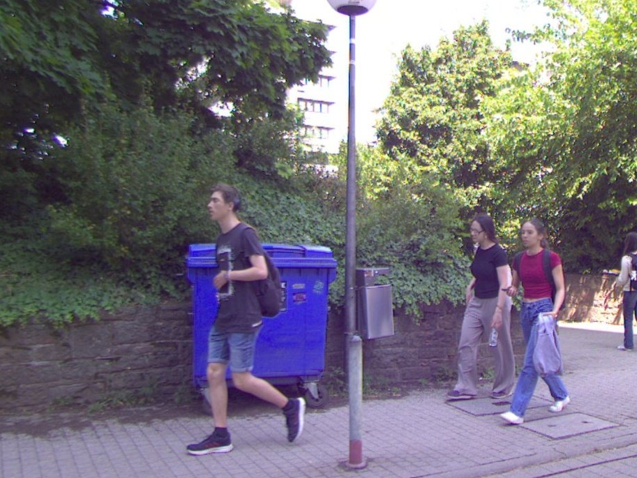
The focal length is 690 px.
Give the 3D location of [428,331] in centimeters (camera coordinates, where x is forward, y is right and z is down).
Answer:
(710, 116, 93)

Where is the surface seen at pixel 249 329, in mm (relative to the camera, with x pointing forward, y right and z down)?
(4784, -447, 584)

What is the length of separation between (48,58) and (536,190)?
10741 mm

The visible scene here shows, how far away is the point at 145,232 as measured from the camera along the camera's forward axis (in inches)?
253

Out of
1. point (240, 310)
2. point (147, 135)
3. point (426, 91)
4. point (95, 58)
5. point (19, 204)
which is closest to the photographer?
point (240, 310)

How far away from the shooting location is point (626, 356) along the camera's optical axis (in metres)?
8.30

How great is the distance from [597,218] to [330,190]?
6.78 meters

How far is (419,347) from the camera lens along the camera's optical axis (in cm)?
700

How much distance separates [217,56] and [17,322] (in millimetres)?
3205

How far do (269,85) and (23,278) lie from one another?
447 centimetres

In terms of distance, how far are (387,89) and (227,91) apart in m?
10.3

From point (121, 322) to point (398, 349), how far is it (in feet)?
8.53

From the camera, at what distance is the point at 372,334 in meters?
6.65

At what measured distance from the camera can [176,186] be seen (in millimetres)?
6802

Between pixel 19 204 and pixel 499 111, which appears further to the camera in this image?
pixel 499 111

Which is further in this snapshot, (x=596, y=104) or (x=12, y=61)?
(x=596, y=104)

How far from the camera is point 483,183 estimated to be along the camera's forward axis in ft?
53.0

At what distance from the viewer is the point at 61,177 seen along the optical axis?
6.59 metres

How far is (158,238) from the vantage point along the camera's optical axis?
690 cm

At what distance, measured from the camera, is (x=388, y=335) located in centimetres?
699

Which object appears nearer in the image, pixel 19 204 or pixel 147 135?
pixel 147 135

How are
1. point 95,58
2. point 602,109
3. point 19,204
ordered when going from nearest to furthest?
point 19,204 → point 95,58 → point 602,109

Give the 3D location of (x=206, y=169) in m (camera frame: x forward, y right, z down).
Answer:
(6.42, -0.97, -0.60)
